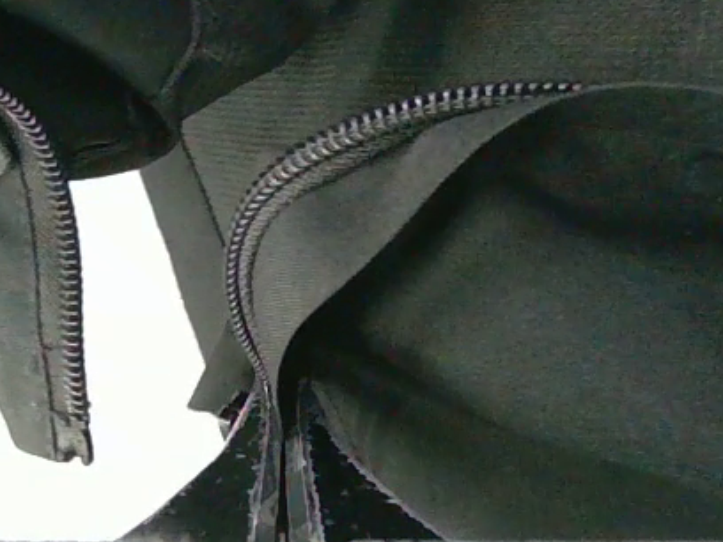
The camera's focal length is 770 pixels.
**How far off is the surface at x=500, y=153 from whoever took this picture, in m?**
Depth: 0.194 m.

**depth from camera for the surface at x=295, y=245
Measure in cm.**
The camera is 16.7 cm from the surface at x=295, y=245.

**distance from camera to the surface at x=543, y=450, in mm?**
The surface at x=543, y=450 sits about 194 mm away.

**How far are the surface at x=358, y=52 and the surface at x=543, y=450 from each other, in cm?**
Close to 12.0 cm.

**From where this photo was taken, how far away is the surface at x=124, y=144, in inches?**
Somewhere near 6.0 in.

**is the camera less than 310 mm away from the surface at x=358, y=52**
Yes

